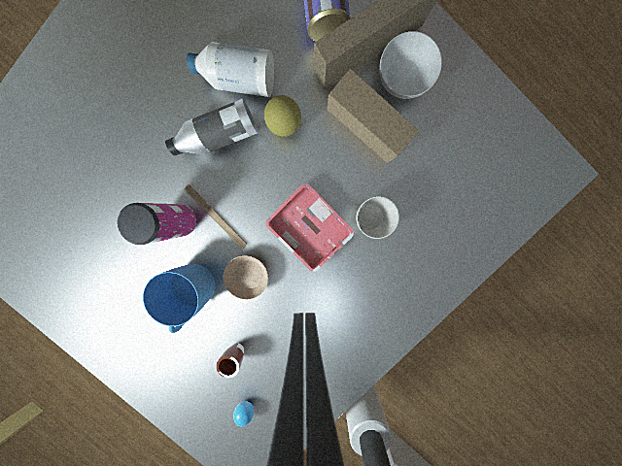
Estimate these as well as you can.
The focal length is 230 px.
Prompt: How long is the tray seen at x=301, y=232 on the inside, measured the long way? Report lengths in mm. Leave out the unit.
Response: 127

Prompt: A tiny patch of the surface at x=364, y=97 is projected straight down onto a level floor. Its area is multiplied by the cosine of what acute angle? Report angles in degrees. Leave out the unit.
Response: 0

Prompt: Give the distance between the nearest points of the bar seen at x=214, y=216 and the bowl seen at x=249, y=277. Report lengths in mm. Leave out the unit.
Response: 20

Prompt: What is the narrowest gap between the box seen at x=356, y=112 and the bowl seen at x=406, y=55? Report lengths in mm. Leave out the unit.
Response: 29

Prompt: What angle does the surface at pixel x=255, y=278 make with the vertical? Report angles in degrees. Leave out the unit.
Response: 90

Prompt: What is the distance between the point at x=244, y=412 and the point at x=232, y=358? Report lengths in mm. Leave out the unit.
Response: 136

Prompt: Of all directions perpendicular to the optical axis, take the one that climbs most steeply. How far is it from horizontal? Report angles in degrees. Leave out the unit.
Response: 6

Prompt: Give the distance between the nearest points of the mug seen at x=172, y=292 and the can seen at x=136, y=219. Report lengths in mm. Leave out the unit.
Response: 55

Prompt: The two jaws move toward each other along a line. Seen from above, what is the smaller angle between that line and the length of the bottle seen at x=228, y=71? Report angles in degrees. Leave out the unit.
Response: 8

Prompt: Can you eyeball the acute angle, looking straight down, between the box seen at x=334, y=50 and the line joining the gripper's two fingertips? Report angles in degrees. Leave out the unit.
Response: 31

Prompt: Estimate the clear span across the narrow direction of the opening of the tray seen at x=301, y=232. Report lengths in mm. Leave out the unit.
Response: 104

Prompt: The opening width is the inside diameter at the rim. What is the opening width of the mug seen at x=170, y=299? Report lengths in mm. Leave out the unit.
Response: 97

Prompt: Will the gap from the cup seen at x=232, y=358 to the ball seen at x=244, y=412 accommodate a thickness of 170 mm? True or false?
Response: False.

